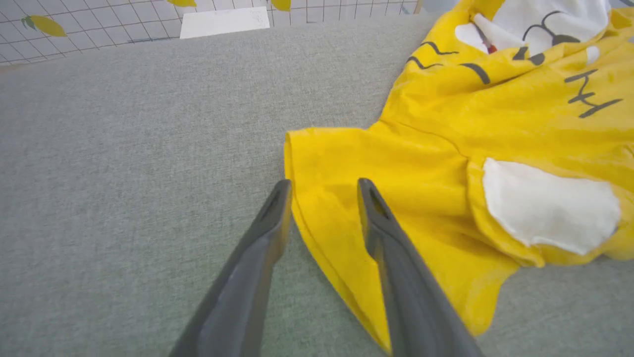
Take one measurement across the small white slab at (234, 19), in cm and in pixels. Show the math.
Physical size: about 22.0 cm
Edges: (181, 26), (267, 15)
Size in pixels = sqrt((267 - 181)^2 + (26 - 15)^2) = 87 px
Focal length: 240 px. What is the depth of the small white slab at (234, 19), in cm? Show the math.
Distance from the camera = focal length * physical size / size in pixels = 240 * 22.0 / 87 = 60.7 cm
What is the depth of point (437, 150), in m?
0.14
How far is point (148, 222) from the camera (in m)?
0.12
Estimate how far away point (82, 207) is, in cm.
12.6
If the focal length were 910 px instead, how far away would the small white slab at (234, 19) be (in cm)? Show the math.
Distance from the camera = focal length * physical size / size in pixels = 910 * 22.0 / 87 = 230.1 cm
